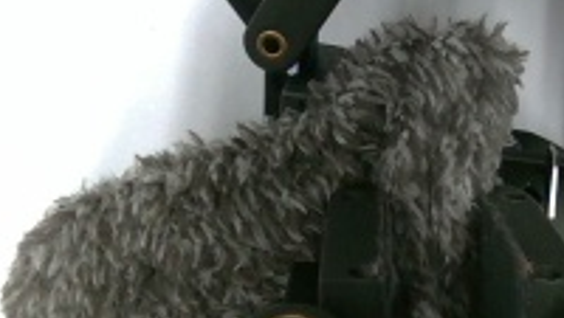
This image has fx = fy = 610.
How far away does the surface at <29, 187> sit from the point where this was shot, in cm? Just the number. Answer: 16.8
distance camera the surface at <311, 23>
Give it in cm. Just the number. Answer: 10.7
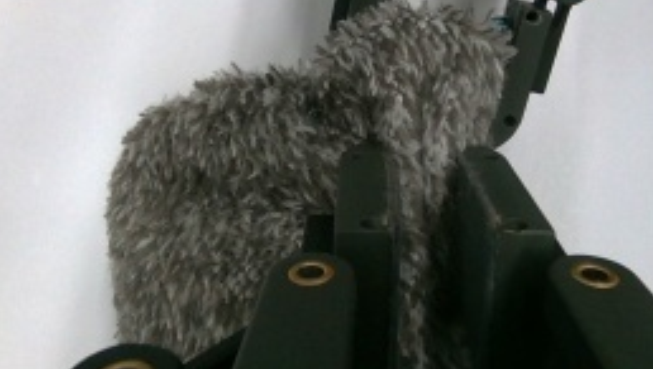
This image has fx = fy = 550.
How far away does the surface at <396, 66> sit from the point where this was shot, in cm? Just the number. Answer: 9.3
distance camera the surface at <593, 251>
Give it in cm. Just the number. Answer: 17.7
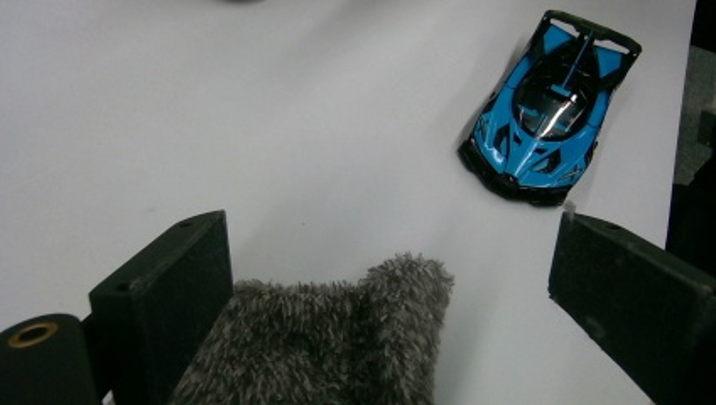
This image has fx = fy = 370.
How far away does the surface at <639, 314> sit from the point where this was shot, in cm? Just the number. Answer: 7.1
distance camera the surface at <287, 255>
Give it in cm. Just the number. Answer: 18.8
